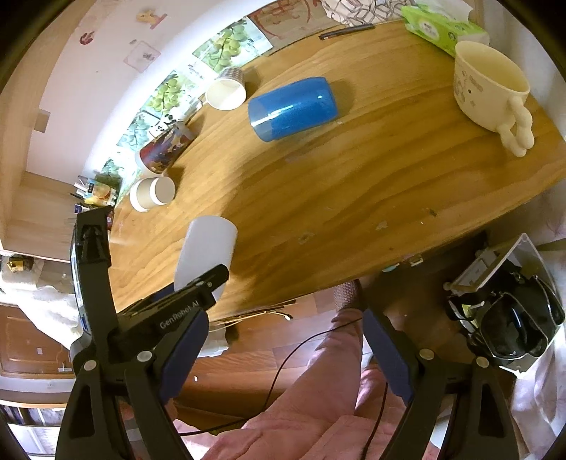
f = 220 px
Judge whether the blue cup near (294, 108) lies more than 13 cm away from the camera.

Yep.

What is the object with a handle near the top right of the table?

A cream-yellow mug

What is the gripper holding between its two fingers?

Nothing, the jaws are open

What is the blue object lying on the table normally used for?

Holding drinks

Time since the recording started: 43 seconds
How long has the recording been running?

The recording has been running for 43 seconds.

